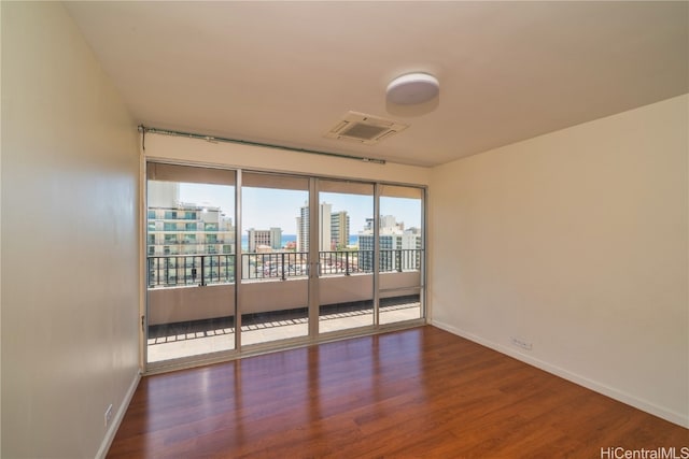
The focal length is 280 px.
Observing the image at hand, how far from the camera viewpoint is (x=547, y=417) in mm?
2250

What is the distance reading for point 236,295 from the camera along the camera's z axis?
3.30m

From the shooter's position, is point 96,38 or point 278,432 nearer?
point 96,38

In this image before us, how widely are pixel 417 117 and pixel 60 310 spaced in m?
2.73

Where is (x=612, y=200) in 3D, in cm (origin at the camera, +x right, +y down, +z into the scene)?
(238, -26, 252)

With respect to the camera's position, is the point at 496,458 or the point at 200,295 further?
the point at 200,295

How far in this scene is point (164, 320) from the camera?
308 cm

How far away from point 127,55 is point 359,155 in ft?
8.64

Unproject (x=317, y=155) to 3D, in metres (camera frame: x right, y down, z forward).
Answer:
(-0.36, -0.97, 3.67)

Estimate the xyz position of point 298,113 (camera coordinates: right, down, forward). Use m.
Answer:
(-0.41, -1.04, 2.52)

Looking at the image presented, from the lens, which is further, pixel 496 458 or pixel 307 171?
pixel 307 171

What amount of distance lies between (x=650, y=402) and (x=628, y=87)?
249 cm

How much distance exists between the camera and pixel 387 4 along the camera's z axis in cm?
133

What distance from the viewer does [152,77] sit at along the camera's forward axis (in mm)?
1953

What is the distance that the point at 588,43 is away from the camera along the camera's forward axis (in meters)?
1.59

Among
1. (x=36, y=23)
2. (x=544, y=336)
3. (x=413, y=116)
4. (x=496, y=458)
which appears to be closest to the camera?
(x=36, y=23)

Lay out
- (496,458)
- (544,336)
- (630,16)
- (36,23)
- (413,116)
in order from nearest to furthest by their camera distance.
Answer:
1. (36,23)
2. (630,16)
3. (496,458)
4. (413,116)
5. (544,336)

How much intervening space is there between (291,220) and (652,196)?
347 centimetres

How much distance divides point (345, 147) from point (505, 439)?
3164 mm

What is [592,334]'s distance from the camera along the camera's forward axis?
2.64 metres

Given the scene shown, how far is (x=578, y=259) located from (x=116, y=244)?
4030 mm

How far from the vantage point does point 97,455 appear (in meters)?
1.73

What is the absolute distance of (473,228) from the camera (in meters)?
3.86
